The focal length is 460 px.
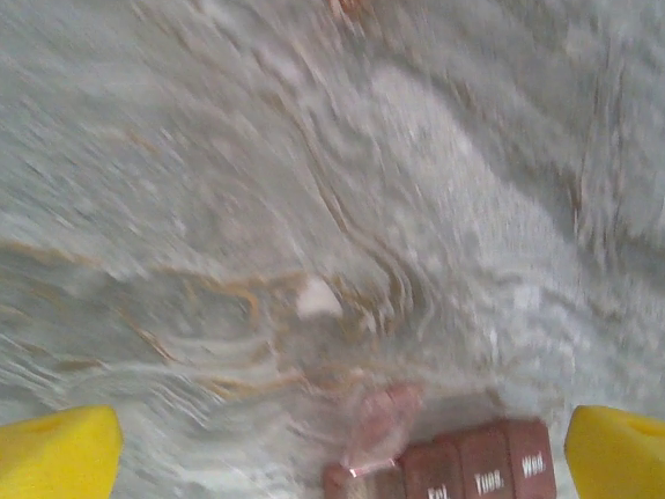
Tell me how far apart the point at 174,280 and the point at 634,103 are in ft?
1.21

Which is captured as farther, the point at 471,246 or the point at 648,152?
the point at 648,152

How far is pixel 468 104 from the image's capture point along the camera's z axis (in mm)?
265

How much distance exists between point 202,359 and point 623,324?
0.27 m

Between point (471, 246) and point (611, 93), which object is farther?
point (611, 93)

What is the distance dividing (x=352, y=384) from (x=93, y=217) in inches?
4.86

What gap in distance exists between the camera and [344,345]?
20.0 centimetres

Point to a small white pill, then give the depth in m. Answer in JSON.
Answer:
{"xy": [316, 298], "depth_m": 0.198}

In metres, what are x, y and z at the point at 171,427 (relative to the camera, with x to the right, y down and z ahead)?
(-0.058, 0.064, 0.162)

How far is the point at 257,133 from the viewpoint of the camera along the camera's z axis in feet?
0.65

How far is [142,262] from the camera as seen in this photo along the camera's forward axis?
0.552 feet

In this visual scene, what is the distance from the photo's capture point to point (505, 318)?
24.8cm

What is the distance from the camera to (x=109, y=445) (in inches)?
3.47

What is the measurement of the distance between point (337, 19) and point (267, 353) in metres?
0.17

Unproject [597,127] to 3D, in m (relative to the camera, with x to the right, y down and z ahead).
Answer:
(0.190, -0.087, 0.323)

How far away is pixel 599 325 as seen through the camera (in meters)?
0.28

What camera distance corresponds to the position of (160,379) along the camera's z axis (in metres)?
0.16

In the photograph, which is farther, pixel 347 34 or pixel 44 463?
pixel 347 34
